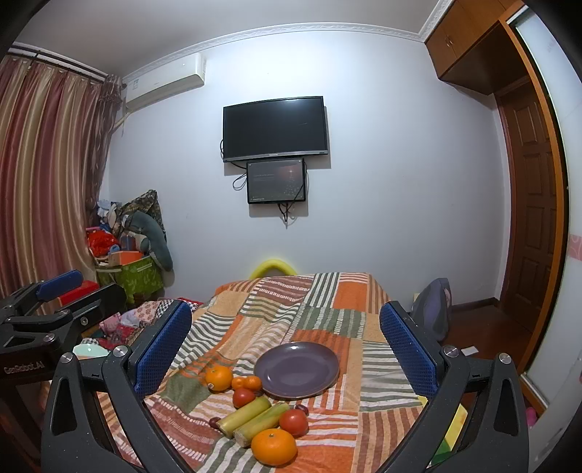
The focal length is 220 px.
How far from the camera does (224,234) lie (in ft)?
5.377

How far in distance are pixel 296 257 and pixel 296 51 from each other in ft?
5.415

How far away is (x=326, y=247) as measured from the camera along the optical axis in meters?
1.560

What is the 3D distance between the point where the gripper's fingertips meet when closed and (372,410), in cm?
37.4

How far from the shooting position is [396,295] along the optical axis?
1549 mm

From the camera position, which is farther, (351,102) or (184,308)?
(351,102)

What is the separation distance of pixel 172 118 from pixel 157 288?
145.3 cm

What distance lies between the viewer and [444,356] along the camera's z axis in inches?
2.55

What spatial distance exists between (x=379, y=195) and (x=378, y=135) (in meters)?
0.439

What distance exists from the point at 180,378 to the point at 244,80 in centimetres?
187.1

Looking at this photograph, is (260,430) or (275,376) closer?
(260,430)

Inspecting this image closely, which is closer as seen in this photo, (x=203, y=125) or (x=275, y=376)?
(x=275, y=376)

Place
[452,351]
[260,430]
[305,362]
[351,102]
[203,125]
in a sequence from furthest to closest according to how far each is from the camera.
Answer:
[203,125] > [351,102] > [305,362] > [260,430] > [452,351]

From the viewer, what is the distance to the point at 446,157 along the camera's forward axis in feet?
4.319

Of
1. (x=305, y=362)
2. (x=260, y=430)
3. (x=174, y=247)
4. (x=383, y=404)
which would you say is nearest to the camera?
(x=260, y=430)

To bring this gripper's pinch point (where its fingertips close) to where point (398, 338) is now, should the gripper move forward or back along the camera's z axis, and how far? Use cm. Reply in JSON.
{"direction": "back", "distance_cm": 3.5}

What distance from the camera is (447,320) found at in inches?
47.73

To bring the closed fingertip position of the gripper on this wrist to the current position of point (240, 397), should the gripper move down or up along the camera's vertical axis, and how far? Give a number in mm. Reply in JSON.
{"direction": "down", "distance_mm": 255}

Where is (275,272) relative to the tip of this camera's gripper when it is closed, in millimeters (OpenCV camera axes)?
(-67, 190, 1480)

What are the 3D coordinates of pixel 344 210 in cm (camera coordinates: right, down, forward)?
(41.2, -21.1, 150.0)

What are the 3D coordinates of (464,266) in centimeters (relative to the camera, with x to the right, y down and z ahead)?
(150.3, 21.2, 143.2)

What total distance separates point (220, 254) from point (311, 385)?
1.393 m

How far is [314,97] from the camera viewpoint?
1.321 meters

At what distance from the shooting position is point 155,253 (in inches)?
62.50

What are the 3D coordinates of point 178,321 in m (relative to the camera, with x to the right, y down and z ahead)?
(-0.052, 0.040, 0.098)

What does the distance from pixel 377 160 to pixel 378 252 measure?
25.77 inches

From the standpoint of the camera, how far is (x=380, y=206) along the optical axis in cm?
146.1
